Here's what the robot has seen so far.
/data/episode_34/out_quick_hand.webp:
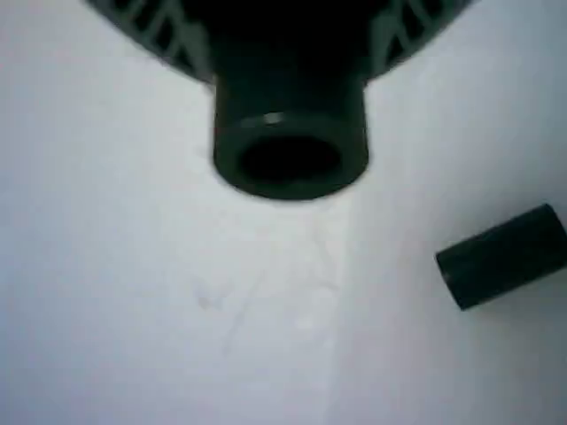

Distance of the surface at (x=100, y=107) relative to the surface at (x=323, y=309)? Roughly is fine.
roughly 20 cm
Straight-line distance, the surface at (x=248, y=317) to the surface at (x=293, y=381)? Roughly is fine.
roughly 5 cm
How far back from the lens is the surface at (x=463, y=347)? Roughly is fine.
roughly 28 cm
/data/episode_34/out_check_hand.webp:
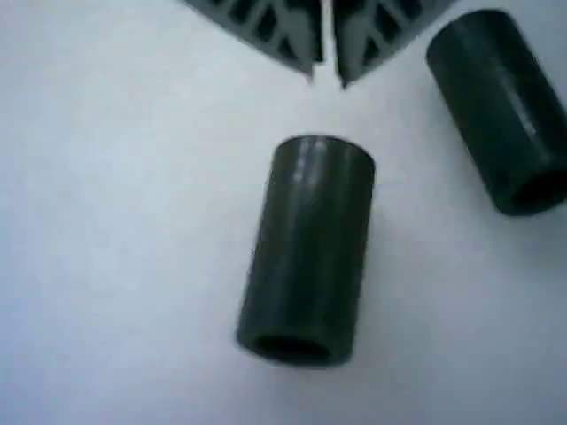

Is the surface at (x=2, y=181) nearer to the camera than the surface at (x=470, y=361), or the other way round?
the surface at (x=2, y=181)
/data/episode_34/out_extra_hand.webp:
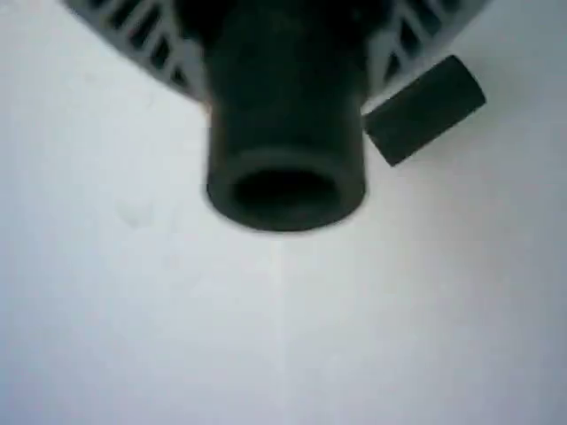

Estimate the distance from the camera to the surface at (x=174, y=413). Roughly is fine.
roughly 25 cm
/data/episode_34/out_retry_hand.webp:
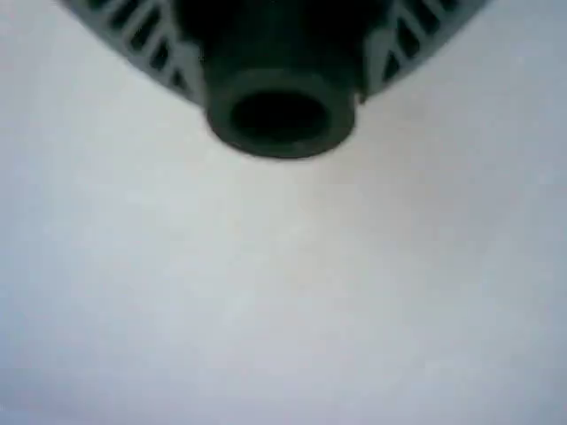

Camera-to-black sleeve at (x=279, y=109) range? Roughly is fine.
roughly 9 cm
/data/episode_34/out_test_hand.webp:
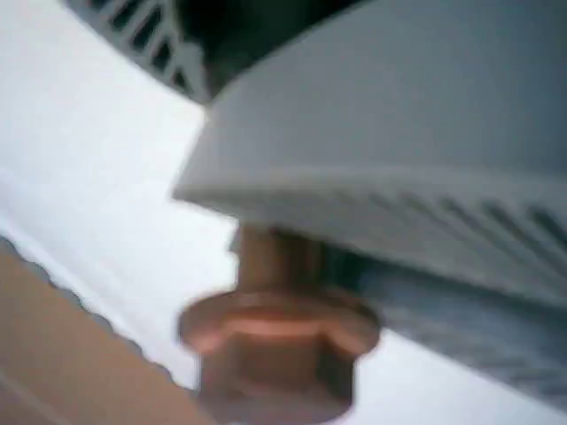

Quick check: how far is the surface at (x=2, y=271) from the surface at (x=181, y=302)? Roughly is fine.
roughly 10 cm
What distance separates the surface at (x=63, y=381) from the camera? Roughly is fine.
roughly 20 cm
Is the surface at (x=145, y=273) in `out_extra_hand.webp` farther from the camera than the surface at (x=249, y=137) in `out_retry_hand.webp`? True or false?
true
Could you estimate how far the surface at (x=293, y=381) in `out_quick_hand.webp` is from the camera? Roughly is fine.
roughly 26 cm
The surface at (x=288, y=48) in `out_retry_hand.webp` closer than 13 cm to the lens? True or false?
true
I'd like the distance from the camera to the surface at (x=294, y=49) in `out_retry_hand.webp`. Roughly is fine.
roughly 7 cm
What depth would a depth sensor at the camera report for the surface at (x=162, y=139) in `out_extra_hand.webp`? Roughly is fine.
roughly 31 cm
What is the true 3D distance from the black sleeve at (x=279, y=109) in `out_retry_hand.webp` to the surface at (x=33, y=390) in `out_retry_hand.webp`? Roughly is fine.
roughly 22 cm
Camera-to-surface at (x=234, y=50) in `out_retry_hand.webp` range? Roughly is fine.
roughly 7 cm
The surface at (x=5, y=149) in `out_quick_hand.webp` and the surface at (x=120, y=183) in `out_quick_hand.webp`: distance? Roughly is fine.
roughly 7 cm
